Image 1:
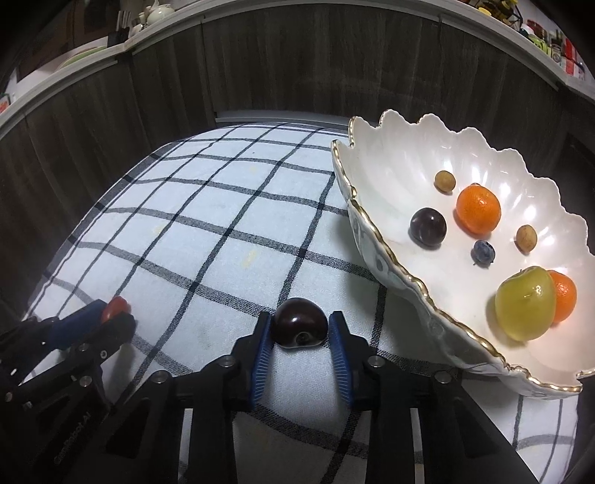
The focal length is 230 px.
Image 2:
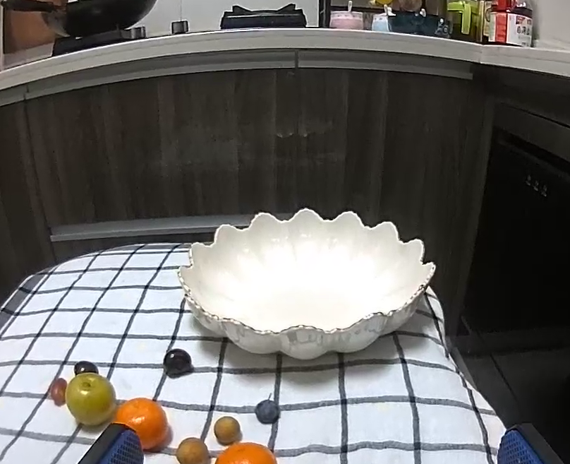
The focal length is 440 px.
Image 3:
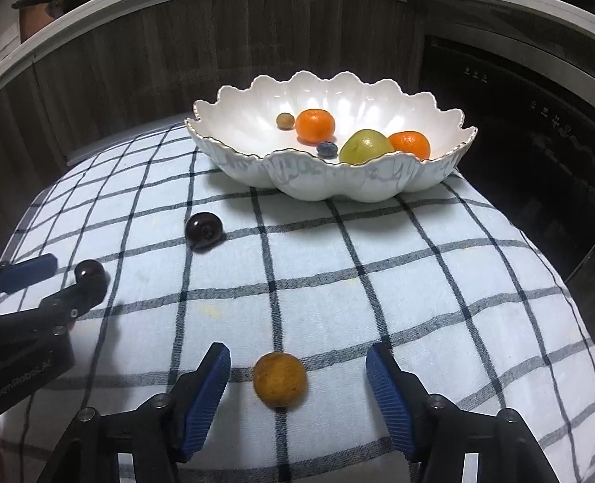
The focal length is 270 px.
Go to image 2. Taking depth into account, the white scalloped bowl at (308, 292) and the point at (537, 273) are 16 inches apart.
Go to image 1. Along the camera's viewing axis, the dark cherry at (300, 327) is 4 inches out.
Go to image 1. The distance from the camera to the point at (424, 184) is 8 inches.
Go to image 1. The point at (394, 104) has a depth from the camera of 17 inches.
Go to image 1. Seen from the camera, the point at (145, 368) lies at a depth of 4 inches.
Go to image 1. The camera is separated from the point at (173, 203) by 8 inches.
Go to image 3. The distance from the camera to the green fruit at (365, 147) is 8 inches.
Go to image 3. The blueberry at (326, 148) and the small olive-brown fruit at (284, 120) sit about 4 inches from each other.
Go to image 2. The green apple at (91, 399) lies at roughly 13 inches from the camera.
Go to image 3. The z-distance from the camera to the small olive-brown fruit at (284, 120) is 13 inches.
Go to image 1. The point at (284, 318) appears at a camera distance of 4 inches.
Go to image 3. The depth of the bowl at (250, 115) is 13 inches.
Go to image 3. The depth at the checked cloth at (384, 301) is 6 inches.
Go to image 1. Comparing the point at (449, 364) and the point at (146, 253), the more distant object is the point at (146, 253).
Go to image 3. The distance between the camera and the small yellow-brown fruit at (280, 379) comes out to 4 inches.
